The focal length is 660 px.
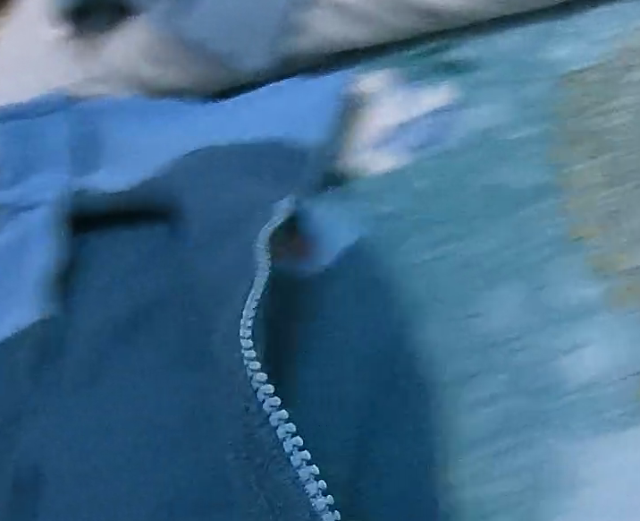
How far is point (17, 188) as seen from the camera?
0.463 meters

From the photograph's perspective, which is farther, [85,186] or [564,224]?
[85,186]

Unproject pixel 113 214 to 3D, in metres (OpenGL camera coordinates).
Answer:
(-0.136, 0.034, -0.432)

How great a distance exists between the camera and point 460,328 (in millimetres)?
266

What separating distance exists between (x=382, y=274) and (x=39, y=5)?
51.4 centimetres

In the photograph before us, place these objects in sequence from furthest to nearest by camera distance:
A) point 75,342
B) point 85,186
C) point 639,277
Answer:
point 85,186 > point 75,342 > point 639,277

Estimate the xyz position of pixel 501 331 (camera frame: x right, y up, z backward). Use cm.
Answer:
(7.1, -2.6, -25.5)

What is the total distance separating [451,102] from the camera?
0.335 m

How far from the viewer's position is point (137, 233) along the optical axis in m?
0.419

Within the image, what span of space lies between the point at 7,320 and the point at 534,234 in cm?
35.6

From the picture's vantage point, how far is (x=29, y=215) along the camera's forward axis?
0.459 meters

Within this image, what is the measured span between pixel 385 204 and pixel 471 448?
132 millimetres

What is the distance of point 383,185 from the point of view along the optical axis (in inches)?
13.01

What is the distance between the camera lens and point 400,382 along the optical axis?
0.262 meters

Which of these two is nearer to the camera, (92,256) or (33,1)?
(92,256)

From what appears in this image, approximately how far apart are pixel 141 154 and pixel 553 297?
28.4cm

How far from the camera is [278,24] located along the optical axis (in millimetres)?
389

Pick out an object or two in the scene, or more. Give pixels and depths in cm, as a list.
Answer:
- jacket (98, 404): 35.8 cm
